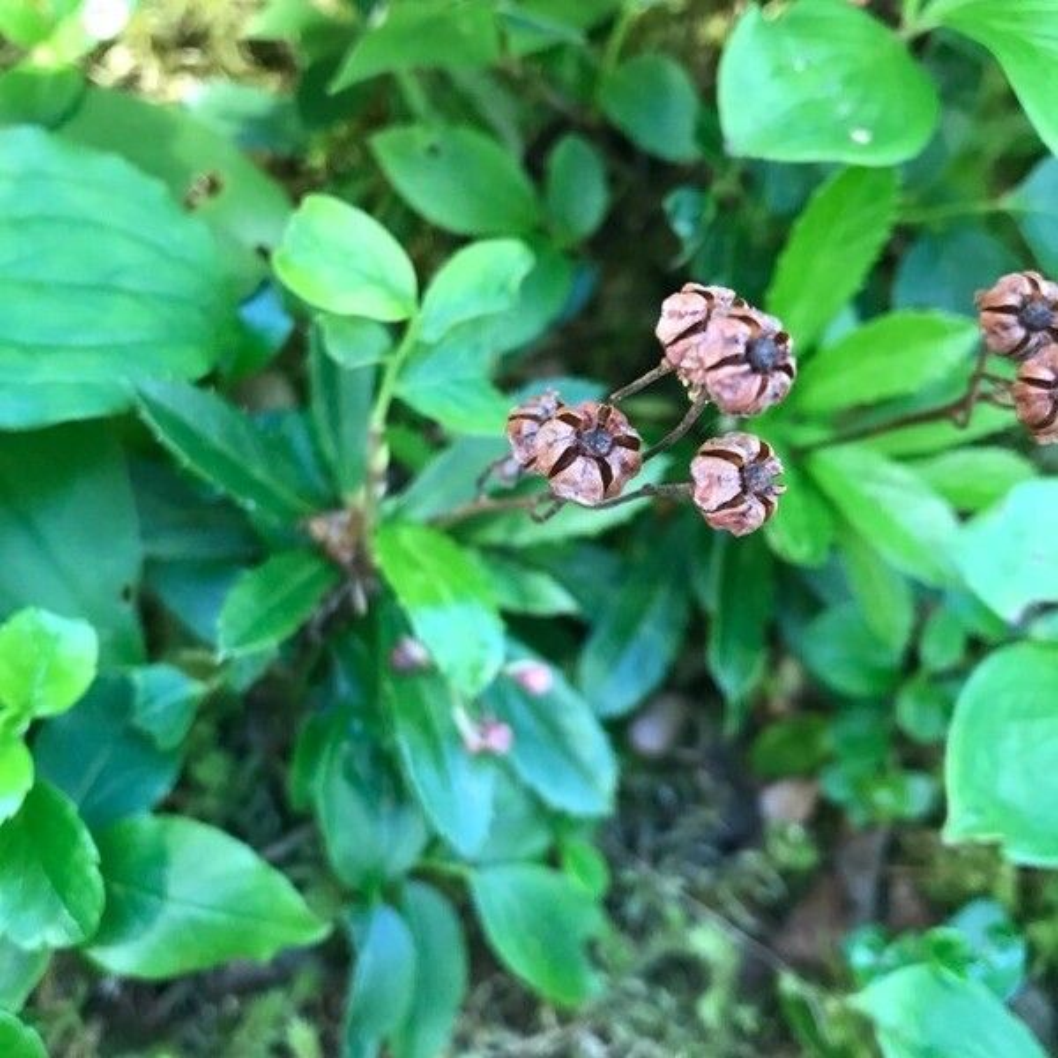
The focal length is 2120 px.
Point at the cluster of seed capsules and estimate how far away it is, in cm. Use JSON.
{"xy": [709, 372], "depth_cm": 14.1}
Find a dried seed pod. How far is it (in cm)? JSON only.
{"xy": [741, 362], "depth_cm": 14.0}
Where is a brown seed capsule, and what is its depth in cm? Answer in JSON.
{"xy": [588, 452], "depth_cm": 14.5}
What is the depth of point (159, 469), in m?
0.197
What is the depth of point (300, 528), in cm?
19.0
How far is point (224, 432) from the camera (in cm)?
17.8
